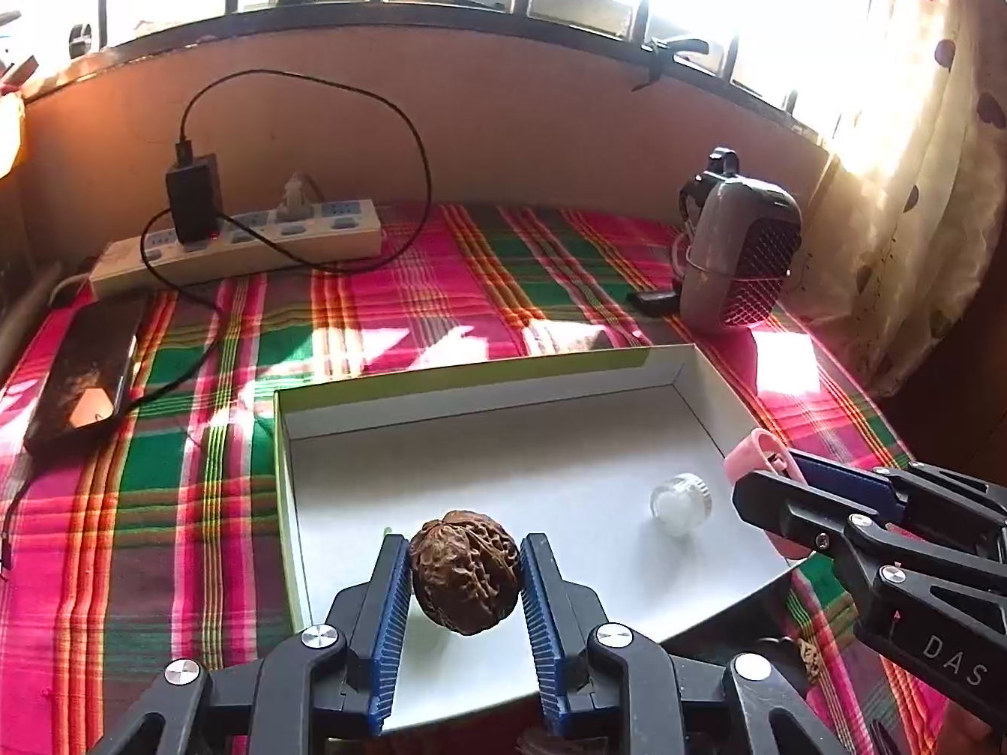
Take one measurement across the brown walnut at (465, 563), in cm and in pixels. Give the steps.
Real span ≈ 3.1 cm
Edge pixels: (461, 510), (471, 634)
Span in the image = √((471 − 461)² + (634 − 510)²) = 124 px
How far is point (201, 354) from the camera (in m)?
0.26
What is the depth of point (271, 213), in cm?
35.0
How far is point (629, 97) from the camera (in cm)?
38.8
